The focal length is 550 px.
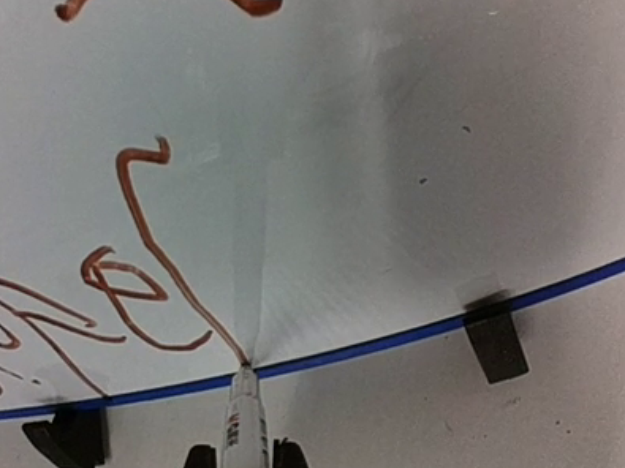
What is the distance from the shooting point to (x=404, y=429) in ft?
0.550

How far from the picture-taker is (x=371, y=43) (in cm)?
8.9

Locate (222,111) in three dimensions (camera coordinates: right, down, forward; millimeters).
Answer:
(-16, -22, 97)

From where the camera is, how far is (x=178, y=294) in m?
0.136

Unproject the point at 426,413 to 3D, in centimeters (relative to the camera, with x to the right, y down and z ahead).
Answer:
(3.7, 5.8, 16.7)

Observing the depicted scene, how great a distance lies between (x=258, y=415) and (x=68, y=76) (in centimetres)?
8.3

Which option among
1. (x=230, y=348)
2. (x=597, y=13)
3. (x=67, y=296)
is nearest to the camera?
(x=597, y=13)

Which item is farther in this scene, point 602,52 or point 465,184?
point 465,184

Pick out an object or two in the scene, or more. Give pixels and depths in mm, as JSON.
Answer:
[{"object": "white marker", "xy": [246, 418], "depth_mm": 116}, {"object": "board", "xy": [465, 157], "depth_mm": 109}]

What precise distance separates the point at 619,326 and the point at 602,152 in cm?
7.5

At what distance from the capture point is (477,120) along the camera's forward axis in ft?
0.335

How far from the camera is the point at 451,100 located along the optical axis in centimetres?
9.8

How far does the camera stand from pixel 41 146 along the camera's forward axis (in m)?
0.099

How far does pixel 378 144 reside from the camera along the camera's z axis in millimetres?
105

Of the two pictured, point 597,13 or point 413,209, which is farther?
point 413,209

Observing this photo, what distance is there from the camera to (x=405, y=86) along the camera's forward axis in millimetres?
96

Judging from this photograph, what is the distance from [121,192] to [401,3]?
0.068m

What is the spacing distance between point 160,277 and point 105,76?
57 millimetres
